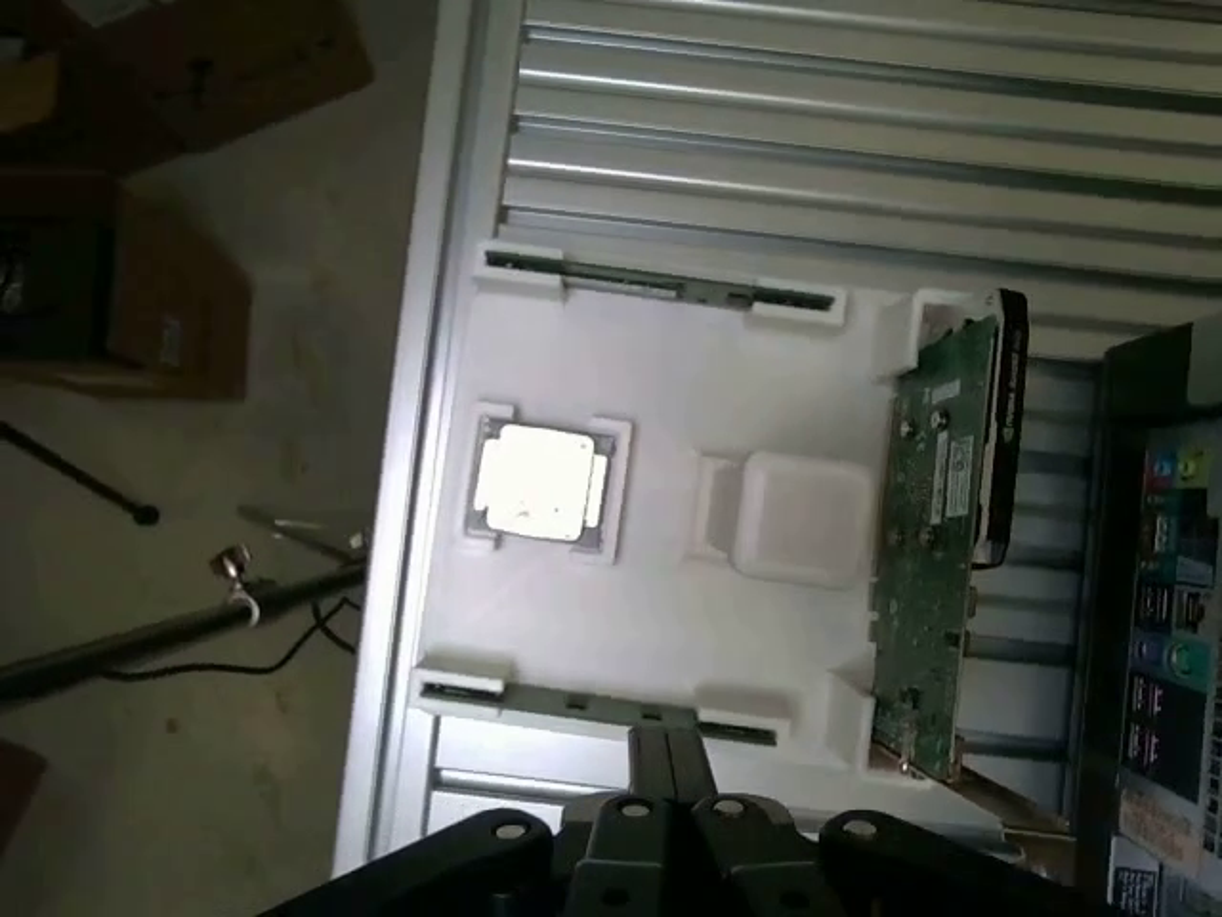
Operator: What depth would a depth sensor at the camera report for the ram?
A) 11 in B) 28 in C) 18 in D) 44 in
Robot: A)
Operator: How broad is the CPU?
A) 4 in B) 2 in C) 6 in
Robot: B)
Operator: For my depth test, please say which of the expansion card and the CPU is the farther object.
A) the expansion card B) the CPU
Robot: B)
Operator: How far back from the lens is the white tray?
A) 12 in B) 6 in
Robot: A)
